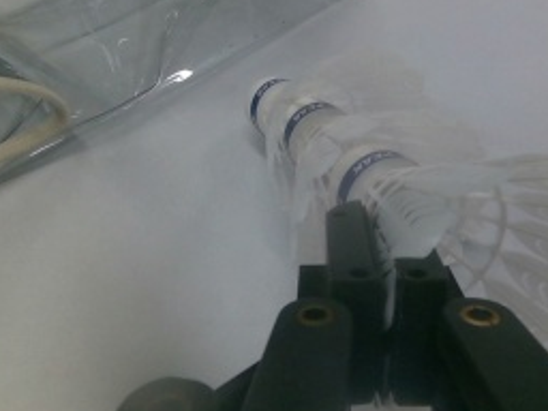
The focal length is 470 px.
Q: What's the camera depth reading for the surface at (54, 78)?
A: The surface at (54, 78) sits about 25.9 centimetres away.
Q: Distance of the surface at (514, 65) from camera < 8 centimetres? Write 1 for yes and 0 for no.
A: 0
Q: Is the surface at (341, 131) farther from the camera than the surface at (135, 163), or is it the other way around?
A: That's the surface at (135, 163).
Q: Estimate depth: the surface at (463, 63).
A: That's 20.3 centimetres.
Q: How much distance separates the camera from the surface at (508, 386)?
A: 5.3 centimetres or so.
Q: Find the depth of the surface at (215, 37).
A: It's 27.6 centimetres away.
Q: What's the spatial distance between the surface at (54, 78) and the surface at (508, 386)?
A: Around 26.6 centimetres, point to point.
